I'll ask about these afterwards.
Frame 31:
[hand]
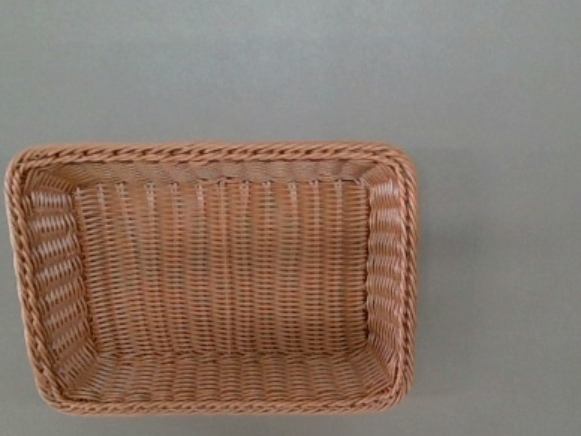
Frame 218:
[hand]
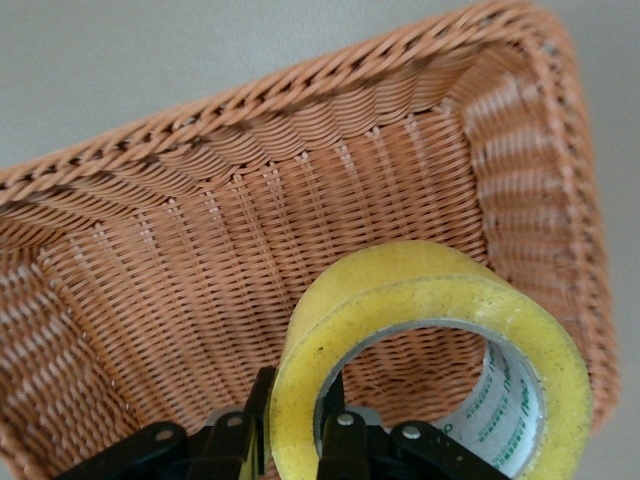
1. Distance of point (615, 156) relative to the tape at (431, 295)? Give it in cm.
20.2
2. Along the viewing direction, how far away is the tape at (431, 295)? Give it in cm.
11.8
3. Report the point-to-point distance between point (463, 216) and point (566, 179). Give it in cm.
6.7
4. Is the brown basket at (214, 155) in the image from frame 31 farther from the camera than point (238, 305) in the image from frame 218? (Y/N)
Y
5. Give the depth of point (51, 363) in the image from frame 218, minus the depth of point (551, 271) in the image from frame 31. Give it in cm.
-31.4
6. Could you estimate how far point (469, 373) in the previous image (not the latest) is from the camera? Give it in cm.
57.5
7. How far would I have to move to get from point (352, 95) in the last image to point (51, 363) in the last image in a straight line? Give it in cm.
24.2
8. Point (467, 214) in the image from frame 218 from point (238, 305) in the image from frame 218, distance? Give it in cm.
15.8
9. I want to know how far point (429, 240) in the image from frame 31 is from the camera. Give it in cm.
55.2
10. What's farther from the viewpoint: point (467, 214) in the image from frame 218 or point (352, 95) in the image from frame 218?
point (467, 214) in the image from frame 218
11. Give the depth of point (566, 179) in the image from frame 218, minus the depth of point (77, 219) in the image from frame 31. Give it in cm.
-36.8
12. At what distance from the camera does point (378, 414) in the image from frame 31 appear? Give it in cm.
58.4
